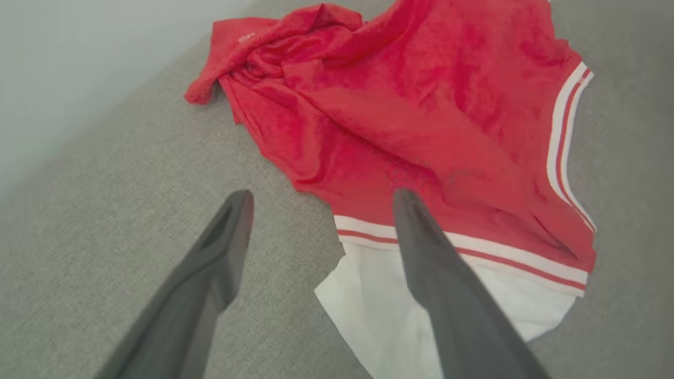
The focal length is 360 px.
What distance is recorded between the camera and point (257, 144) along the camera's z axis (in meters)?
0.277

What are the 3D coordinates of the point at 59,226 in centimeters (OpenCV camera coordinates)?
(-23.9, 3.2, 29.5)

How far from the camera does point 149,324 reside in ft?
0.211

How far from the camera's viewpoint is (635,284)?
0.223 m

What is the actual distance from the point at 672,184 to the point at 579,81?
0.337ft

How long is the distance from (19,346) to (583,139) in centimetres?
45.0

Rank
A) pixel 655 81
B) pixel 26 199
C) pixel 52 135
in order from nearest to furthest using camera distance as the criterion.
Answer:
pixel 655 81
pixel 26 199
pixel 52 135

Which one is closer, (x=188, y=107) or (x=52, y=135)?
(x=188, y=107)

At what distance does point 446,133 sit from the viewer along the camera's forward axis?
0.235m

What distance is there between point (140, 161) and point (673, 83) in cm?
46.6

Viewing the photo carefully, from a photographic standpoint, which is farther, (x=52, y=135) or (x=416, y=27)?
(x=52, y=135)

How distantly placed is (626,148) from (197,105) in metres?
0.367

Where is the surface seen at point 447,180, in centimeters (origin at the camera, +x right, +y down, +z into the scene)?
(7.1, -0.6, 22.8)

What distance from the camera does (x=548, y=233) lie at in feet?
0.698

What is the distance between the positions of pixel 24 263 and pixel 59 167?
0.104 meters

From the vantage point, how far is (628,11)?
1.050 feet

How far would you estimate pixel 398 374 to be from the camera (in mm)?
213

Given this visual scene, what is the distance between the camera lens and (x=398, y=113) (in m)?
0.250

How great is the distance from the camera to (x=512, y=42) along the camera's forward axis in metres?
0.287

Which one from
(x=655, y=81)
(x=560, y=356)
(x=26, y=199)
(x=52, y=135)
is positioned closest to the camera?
(x=560, y=356)

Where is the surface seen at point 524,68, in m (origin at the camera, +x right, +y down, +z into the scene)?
(0.154, -0.100, 0.285)

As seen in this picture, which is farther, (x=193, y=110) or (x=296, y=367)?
(x=193, y=110)

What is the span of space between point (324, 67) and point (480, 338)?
271 millimetres
